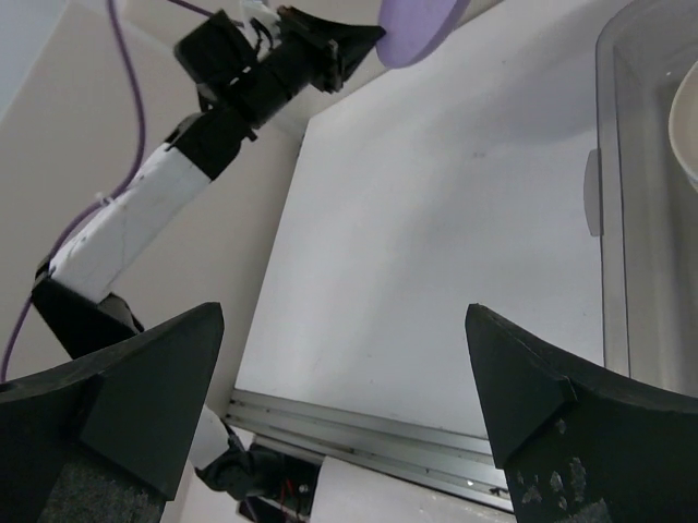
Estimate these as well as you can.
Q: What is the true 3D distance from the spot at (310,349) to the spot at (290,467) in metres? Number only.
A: 0.191
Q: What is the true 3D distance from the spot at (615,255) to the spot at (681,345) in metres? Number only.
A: 0.104
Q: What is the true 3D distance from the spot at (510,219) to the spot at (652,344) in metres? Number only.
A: 0.231
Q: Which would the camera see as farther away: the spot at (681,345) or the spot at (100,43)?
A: spot at (100,43)
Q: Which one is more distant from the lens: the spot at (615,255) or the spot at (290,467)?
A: spot at (290,467)
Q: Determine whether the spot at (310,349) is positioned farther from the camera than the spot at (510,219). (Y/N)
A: Y
